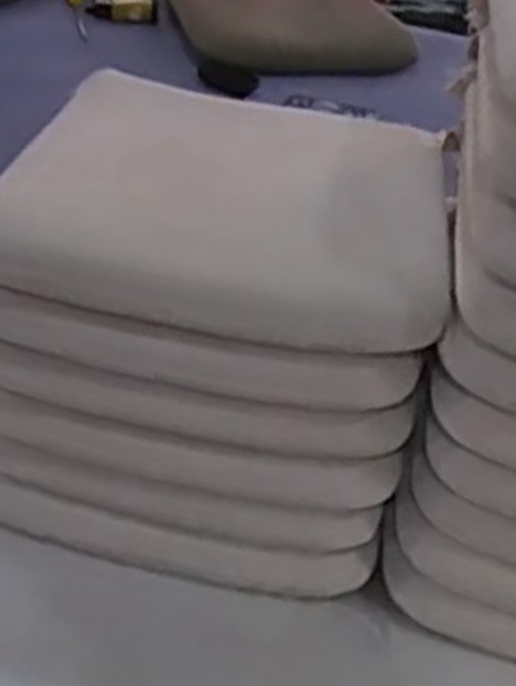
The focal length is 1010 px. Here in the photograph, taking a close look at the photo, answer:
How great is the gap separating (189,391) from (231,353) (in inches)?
2.50

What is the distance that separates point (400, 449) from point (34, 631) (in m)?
0.387

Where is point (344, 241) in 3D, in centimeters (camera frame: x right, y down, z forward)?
(7.4, -8.7, 86.0)

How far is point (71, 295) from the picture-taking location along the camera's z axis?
2.886 feet

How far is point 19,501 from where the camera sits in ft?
3.504

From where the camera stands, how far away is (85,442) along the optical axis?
99.4 centimetres

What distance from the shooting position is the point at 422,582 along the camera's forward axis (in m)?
1.041

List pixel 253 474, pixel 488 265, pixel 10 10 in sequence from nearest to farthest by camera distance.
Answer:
pixel 488 265 → pixel 253 474 → pixel 10 10

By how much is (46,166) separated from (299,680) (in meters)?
0.540

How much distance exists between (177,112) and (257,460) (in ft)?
1.235

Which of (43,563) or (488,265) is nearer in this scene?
(488,265)

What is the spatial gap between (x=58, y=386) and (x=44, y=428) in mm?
63

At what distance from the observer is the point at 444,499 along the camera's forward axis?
100.1 cm

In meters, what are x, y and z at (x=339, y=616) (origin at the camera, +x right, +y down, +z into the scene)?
(0.081, 0.269, 1.052)

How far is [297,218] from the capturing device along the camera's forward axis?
0.889 m

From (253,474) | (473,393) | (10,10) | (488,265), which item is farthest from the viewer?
(10,10)

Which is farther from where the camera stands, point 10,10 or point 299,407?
point 10,10

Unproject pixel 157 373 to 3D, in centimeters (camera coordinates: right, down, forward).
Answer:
(-9.1, 2.7, 92.2)

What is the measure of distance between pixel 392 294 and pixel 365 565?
1.160ft

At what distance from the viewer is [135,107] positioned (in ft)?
3.419

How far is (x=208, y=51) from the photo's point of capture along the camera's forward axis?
75.64 inches

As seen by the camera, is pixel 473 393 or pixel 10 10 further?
pixel 10 10

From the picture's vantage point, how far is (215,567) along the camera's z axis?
1044mm
